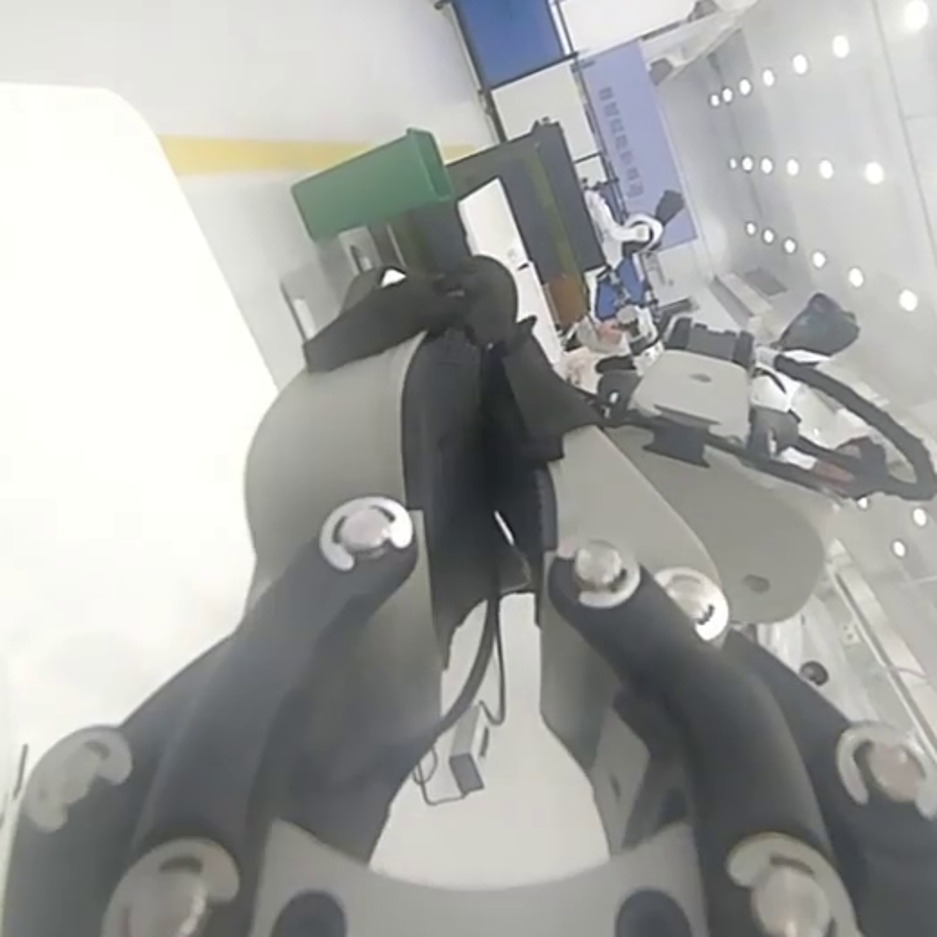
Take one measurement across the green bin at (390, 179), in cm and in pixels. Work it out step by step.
True size: about 49.9 cm
Opposite edges: (298, 209), (442, 161)
Apparent size = sqrt((442 - 298)^2 + (209 - 161)^2) = 152 px
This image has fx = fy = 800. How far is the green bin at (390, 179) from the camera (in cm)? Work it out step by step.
Depth = focal length * true size / apparent size = 800 * 49.9 / 152 = 262.6 cm
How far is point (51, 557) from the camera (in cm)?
43.5
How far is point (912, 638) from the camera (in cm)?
646.0
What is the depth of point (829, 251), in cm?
732.2
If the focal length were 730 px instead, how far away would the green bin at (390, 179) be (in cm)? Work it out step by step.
Depth = focal length * true size / apparent size = 730 * 49.9 / 152 = 239.7 cm
